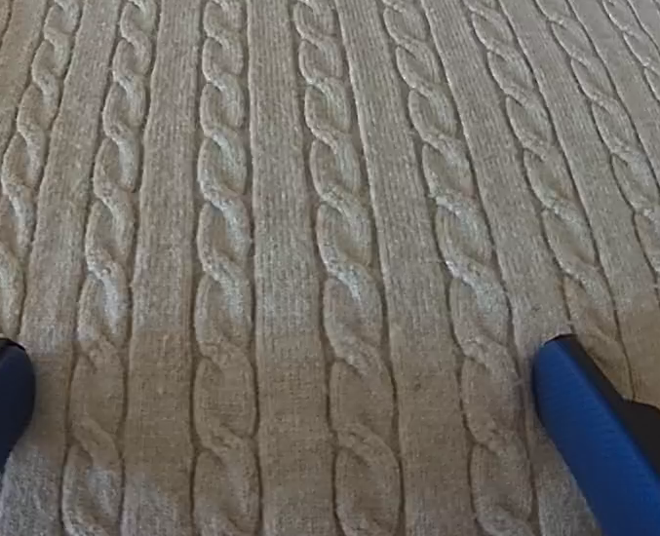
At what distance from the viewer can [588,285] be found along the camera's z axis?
0.12 meters

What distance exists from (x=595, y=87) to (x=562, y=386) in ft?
0.28

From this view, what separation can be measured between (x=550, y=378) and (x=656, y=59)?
10.8cm

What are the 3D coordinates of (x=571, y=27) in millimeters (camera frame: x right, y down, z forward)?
(72, -67, 153)

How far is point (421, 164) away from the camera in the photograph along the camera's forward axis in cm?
13.0

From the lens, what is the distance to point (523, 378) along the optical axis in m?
0.11

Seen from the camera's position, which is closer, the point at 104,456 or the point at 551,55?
the point at 104,456

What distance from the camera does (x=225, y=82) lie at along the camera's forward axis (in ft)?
0.44

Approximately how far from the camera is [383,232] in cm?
12.2

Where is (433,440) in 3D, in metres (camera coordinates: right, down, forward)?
(0.019, 0.032, 0.106)

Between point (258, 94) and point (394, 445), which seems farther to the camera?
point (258, 94)

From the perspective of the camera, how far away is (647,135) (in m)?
0.14

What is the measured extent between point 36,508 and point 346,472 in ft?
0.19

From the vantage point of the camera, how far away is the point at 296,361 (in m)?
0.11

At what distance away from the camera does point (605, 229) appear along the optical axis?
12.6 centimetres

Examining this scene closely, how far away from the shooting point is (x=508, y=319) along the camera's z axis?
0.382 feet

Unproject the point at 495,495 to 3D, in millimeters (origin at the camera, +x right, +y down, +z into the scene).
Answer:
(31, 42, 102)

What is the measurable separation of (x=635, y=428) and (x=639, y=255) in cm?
5.7

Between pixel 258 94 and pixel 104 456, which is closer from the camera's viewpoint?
pixel 104 456

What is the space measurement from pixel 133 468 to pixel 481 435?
0.06 m

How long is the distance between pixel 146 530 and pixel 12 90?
108 millimetres
